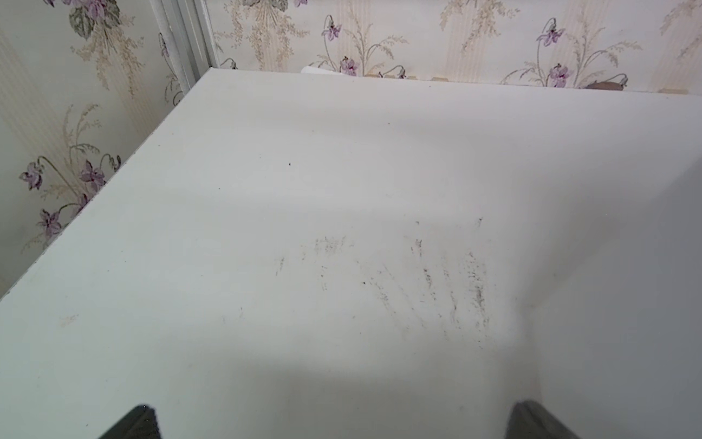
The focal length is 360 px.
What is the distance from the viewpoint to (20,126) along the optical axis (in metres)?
0.271

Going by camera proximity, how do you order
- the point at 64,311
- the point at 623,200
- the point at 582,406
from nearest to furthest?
1. the point at 582,406
2. the point at 64,311
3. the point at 623,200

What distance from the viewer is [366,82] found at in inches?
15.65

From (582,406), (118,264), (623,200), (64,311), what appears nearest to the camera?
(582,406)

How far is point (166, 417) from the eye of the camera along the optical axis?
6.97 inches

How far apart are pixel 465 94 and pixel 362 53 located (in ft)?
0.427

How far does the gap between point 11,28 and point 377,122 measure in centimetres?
29.6

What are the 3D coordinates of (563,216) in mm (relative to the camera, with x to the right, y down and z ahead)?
(146, -2, 259)

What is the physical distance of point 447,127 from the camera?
1.103 ft

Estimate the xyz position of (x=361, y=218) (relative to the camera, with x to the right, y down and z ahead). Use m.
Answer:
(0.007, -0.001, 0.262)

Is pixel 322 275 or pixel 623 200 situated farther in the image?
pixel 623 200

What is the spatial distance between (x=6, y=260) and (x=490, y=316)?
1.145 feet

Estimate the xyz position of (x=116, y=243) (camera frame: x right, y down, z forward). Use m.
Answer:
(-0.168, 0.016, 0.253)

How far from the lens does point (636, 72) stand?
1.282 feet

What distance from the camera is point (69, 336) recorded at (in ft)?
0.678

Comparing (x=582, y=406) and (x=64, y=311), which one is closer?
(x=582, y=406)

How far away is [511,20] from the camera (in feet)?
1.248

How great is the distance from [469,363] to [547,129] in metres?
0.230

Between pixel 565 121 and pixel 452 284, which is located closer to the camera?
pixel 452 284

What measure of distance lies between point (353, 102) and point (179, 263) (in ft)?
0.736

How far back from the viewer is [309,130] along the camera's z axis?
339mm

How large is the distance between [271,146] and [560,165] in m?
0.240

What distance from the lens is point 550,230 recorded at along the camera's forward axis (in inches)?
9.89
